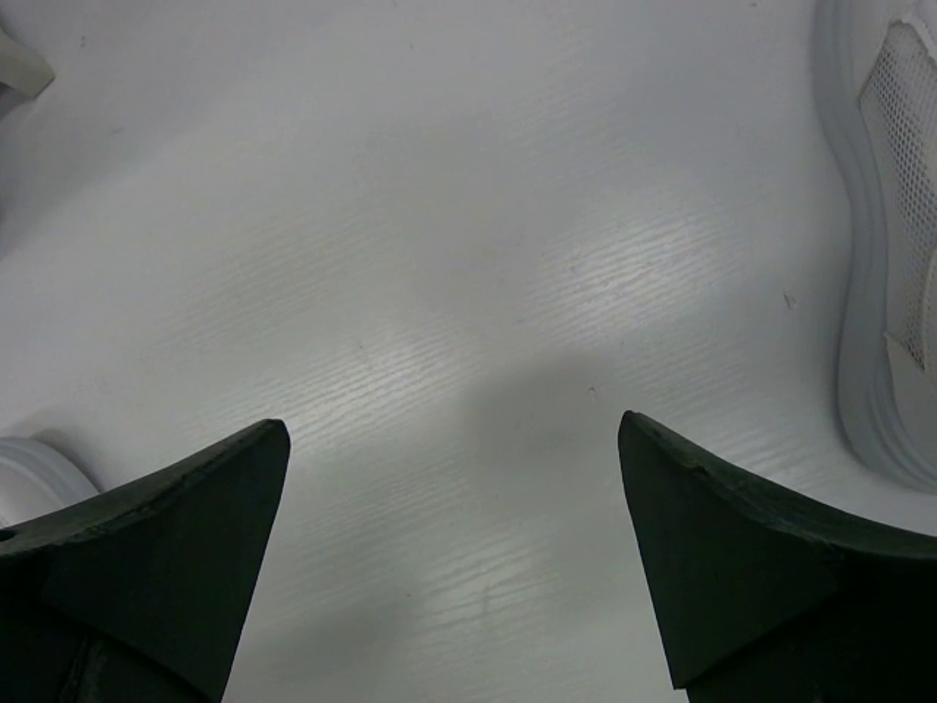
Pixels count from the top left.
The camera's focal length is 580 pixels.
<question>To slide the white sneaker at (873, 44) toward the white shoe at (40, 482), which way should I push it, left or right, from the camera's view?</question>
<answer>left</answer>
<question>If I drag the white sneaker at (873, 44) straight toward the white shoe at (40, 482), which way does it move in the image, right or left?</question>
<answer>left</answer>
